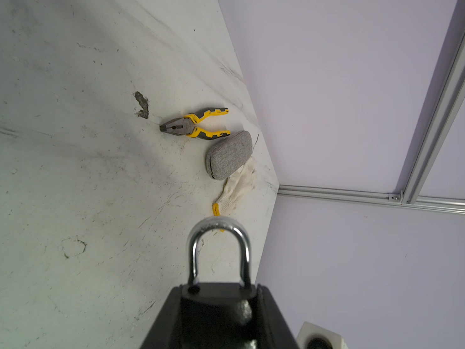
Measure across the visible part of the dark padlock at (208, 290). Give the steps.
Physical size ≈ 3.1 cm
Opposite edges: (182, 290), (255, 290)
Size in pixels = 255 - 182 = 73 px
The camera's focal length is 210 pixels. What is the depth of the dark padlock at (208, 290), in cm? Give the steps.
Depth = focal length · physical size / size in pixels = 210 · 3.1 / 73 = 8.9 cm
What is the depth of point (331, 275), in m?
0.64
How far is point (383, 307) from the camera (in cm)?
55.9
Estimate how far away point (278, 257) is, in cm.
73.4
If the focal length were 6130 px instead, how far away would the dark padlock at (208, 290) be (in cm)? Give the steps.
Depth = focal length · physical size / size in pixels = 6130 · 3.1 / 73 = 260.3 cm
